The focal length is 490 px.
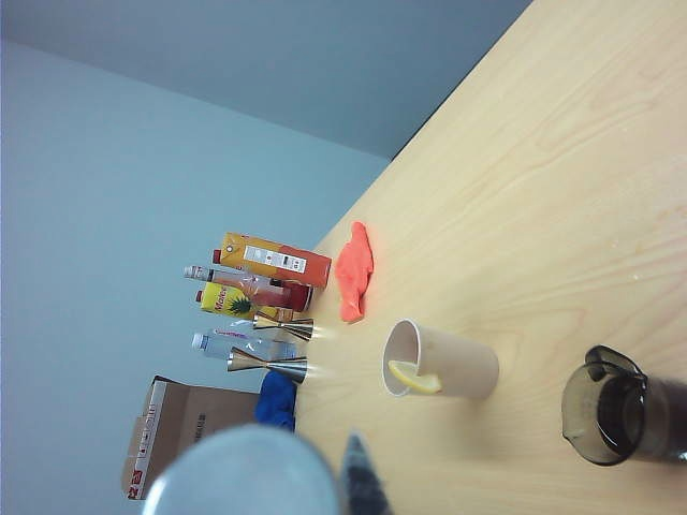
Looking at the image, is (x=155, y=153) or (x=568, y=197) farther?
(x=155, y=153)

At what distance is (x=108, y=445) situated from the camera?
6.453 feet

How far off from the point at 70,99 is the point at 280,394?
1.984 metres

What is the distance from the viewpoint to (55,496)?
1854 millimetres

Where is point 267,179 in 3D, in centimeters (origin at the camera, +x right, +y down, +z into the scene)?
(-42.7, -39.8, 254.7)

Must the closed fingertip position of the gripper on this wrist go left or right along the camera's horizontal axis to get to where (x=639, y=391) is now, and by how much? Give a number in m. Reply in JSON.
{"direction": "right", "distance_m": 0.184}

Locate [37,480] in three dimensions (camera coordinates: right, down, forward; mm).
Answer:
(-1188, 852, 1851)

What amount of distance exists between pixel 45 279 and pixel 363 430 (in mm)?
1869

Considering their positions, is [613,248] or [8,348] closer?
[613,248]

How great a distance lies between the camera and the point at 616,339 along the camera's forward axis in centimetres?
35.9

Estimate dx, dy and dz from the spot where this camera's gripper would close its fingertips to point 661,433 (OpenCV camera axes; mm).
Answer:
(181, 61, 174)

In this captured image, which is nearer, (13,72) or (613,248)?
(613,248)

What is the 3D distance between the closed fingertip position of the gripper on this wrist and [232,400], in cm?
118.0

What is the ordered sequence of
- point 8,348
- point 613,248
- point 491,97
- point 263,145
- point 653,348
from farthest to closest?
point 263,145 → point 8,348 → point 491,97 → point 613,248 → point 653,348

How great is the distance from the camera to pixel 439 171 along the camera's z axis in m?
0.683

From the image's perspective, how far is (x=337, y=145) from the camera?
274.7 centimetres

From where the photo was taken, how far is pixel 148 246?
7.357 feet

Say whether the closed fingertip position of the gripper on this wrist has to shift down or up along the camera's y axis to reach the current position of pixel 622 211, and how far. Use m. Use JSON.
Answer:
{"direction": "up", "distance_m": 0.071}

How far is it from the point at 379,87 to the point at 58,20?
56.65 inches

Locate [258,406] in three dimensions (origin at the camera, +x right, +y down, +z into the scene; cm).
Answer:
(-21.4, 35.2, 114.6)

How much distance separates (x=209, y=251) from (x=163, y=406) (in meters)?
1.290

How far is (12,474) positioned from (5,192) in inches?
45.41

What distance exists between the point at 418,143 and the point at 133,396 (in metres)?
1.799

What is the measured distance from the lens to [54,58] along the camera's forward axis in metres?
2.349

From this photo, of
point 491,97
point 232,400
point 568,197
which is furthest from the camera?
point 232,400

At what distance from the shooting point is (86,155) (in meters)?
2.269

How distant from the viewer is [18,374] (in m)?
1.933
